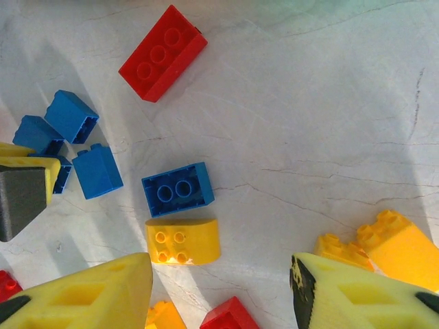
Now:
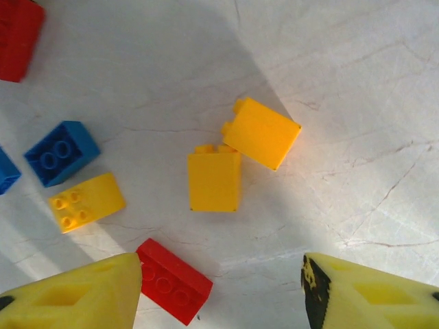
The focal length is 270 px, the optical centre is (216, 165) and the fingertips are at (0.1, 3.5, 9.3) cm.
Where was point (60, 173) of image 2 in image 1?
[172, 210]
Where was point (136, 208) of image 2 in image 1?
[230, 261]
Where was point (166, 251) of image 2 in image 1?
[245, 311]
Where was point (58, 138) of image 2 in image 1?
[181, 175]
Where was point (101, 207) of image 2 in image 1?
[198, 251]
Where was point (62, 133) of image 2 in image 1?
[187, 172]
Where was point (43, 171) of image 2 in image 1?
[155, 200]
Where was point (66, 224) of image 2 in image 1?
[160, 258]
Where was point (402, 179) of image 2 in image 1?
out of view
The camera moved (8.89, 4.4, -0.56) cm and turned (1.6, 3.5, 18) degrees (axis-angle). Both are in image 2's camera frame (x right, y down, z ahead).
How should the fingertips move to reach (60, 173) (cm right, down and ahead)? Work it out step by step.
In image 1: (172, 210)
Lens distortion: small
Corrected for the turn = (172, 210) rotated by (-1.6, -3.5, -18) degrees = (172, 232)
Shift in x = 172 - 60 = 112 px
Pixels from centre = 172 - 216 = -44 px
Depth = (focal length * move right - pixels from centre * move ahead) / shift = (270 * 8.89 - (-44) * (-0.56)) / 112 = (2400.3 - 24.64) / 112 = 2375.66 / 112 = 21.2 cm
Right of the camera ≈ -12.4 cm
Down from the camera ≈ 0.7 cm
Offset = (right, down, depth) - fingertips = (-12.4, 0.7, 21.2) - (0.1, 3.5, 9.3) = (-12.5, -2.8, 11.9) cm
Between the fingers? no
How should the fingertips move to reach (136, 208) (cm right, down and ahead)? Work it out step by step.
In image 1: (230, 261)
Lens distortion: small
Corrected for the turn = (230, 261) rotated by (-1.6, -3.5, -18) degrees = (244, 262)
Shift in x = 244 - 136 = 108 px
Pixels from centre = 244 - 216 = 28 px
Depth = (focal length * move right - pixels from centre * move ahead) / shift = (270 * 8.89 - 28 * (-0.56)) / 108 = (2400.3 - (-15.68)) / 108 = 2415.98 / 108 = 22.4 cm
Right of the camera = (x - centre x) * depth / focal length = (136 - 216) * 22.4 / 270 = -6.6 cm
Down from the camera = (y - centre y) * depth / focal length = (208 - 165) * 22.4 / 270 = 3.6 cm
Offset = (right, down, depth) - fingertips = (-6.6, 3.6, 22.4) - (0.1, 3.5, 9.3) = (-6.7, 0.1, 13.1) cm
Between the fingers? no
